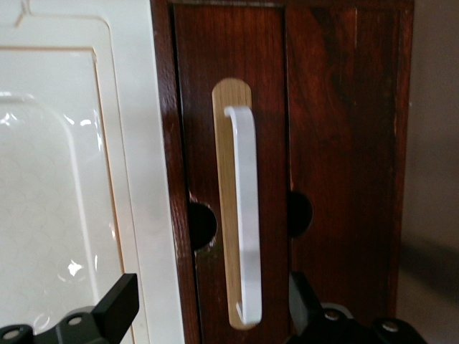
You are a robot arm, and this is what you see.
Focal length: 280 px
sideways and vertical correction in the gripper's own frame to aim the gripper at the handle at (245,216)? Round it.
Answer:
2 centimeters to the right, then 2 centimeters up
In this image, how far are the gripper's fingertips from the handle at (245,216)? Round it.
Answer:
4 centimeters
